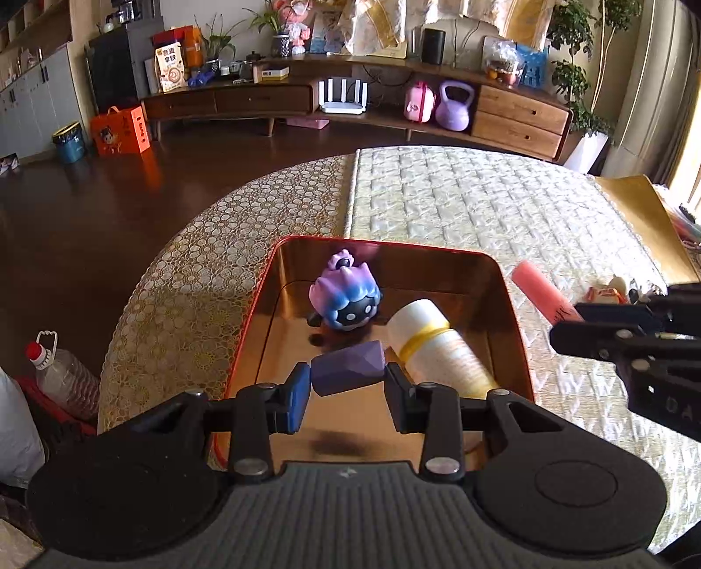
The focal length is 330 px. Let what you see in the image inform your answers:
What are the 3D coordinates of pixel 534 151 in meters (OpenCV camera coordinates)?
(0.999, -0.749, 1.427)

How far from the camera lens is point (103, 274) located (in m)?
1.010

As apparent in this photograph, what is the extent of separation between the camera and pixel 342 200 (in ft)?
1.374

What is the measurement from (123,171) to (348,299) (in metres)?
2.011

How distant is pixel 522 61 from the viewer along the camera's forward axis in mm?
1299

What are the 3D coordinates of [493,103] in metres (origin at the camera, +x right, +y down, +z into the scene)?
(0.727, -0.938, 1.319)

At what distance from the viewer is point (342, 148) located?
164.7cm

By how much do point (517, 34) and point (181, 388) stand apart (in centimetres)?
199.7

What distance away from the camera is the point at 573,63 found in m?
1.139

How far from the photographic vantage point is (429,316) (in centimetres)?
22.3

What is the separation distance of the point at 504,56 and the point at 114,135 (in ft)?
7.798

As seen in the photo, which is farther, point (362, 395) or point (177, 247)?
point (177, 247)

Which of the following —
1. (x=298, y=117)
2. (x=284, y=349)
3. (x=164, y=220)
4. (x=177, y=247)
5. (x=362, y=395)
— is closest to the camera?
(x=362, y=395)

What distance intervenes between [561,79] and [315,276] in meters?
1.931

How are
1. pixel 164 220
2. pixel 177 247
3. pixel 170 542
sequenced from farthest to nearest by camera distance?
pixel 164 220 → pixel 177 247 → pixel 170 542

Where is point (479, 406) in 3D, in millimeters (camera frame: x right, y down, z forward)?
(41, 35, 91)

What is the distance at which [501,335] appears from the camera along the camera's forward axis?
0.753ft

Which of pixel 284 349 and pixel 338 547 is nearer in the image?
pixel 338 547

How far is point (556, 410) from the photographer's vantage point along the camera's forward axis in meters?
0.225

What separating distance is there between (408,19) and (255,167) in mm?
1140

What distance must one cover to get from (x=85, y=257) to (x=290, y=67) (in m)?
1.415

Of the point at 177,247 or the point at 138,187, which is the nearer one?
the point at 177,247

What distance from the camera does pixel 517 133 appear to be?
139.2 cm
